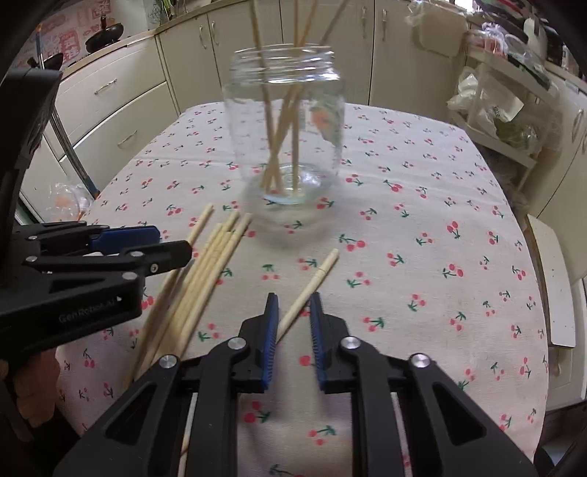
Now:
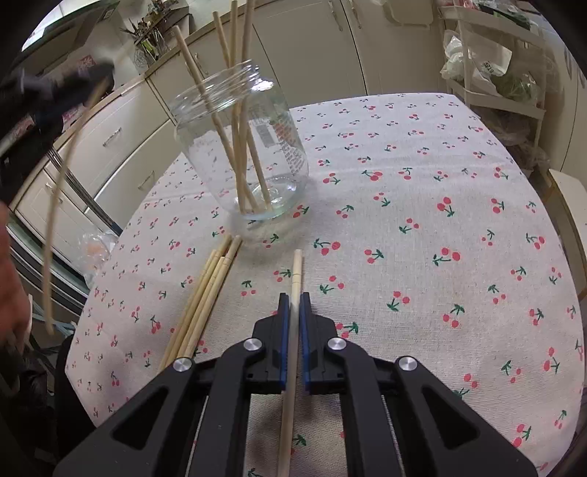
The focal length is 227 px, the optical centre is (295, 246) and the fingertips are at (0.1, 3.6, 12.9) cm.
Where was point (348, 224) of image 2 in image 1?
[372, 226]
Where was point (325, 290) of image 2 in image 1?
[353, 285]
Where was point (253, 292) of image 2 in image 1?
[276, 278]
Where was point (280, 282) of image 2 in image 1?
[306, 271]
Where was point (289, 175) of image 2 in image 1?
[311, 165]
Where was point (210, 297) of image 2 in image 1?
[214, 274]
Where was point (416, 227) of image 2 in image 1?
[430, 241]
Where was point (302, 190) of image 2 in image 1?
[326, 184]
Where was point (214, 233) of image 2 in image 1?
[225, 207]
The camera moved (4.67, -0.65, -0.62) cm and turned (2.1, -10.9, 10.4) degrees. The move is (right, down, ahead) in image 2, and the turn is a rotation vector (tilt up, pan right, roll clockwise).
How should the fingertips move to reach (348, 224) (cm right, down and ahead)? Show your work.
In image 1: (372, 226)
Lens distortion: small
Corrected for the turn = (372, 226) rotated by (-2.1, 10.9, -10.4) degrees = (419, 214)
Parallax in x = 419 - 348 = 71 px
Pixels from centre = 419 - 295 = 124 px
Depth = (focal length * move right - pixels from centre * move ahead) / parallax = (227 * 4.67 - 124 * (-0.62)) / 71 = (1060.09 - (-76.88)) / 71 = 1136.97 / 71 = 16.0 cm
Right of the camera = (x - centre x) * depth / focal length = (348 - 295) * 16.0 / 227 = 3.7 cm
Down from the camera = (y - centre y) * depth / focal length = (224 - 246) * 16.0 / 227 = -1.6 cm
From the fingertips = (right, down, depth) - fingertips = (3.7, -1.6, 16.0) - (0.1, 3.6, 12.9) = (3.6, -5.2, 3.1) cm
Is that point where the fingertips would close? no
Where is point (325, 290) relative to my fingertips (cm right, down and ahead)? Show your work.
In image 1: (353, 285)
Lens distortion: small
Corrected for the turn = (353, 285) rotated by (-2.1, 10.9, -10.4) degrees = (410, 281)
Parallax in x = 410 - 325 = 85 px
Pixels from centre = 410 - 295 = 115 px
Depth = (focal length * move right - pixels from centre * move ahead) / parallax = (227 * 4.67 - 115 * (-0.62)) / 85 = (1060.09 - (-71.3)) / 85 = 1131.39 / 85 = 13.3 cm
Right of the camera = (x - centre x) * depth / focal length = (325 - 295) * 13.3 / 227 = 1.8 cm
Down from the camera = (y - centre y) * depth / focal length = (290 - 246) * 13.3 / 227 = 2.6 cm
From the fingertips = (right, down, depth) - fingertips = (1.8, 2.6, 13.3) - (0.1, 3.6, 12.9) = (1.7, -1.0, 0.4) cm
Is that point where the fingertips would close? maybe
